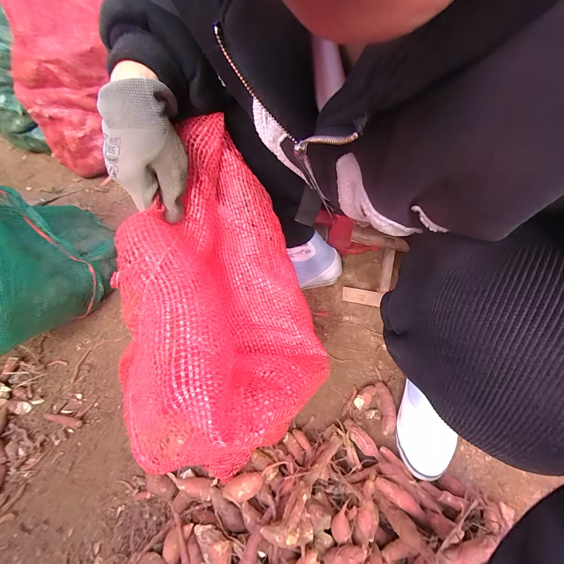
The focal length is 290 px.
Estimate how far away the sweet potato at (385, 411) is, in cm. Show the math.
Edge pixels: (382, 381), (391, 434)
True span ≈ 9.1 cm
Span in the image = √((391 − 382)² + (434 − 381)²) = 54 px
Distance from the camera = focal length × true span / span in the image = 290 × 9.1 / 54 = 48.9 cm
